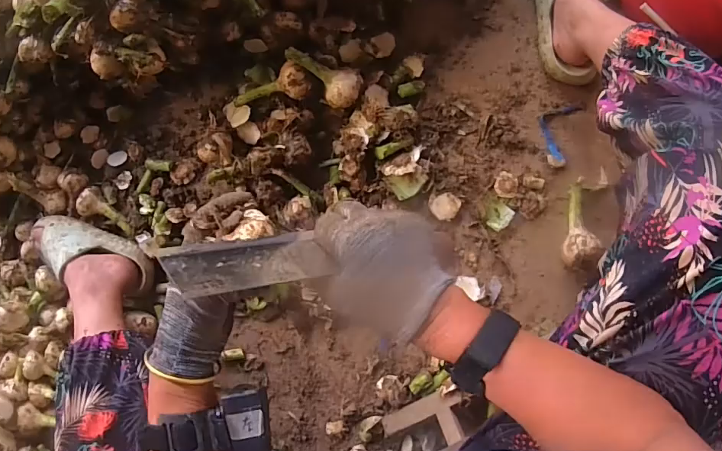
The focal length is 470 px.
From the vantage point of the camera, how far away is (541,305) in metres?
0.624

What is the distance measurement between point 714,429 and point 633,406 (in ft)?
0.283

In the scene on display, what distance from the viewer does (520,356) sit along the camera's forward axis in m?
0.303

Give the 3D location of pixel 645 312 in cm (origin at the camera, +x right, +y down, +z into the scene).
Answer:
(20.1, 5.2, 28.3)

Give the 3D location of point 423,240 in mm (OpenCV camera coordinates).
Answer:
(46, 11, 345)

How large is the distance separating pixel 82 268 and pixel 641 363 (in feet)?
2.225

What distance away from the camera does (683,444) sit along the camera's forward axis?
0.224 metres

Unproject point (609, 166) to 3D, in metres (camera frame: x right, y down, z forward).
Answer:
(0.355, -0.097, 0.609)

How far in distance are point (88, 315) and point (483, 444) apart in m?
0.520

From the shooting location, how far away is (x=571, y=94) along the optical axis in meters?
0.610

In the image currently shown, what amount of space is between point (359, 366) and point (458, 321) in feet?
1.181

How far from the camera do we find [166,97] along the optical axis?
0.674 metres

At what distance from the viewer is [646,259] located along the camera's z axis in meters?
0.301

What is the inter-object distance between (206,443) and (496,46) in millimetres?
602

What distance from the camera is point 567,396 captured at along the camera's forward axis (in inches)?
11.39

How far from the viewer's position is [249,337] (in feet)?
2.183

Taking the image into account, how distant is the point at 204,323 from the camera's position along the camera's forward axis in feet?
1.048
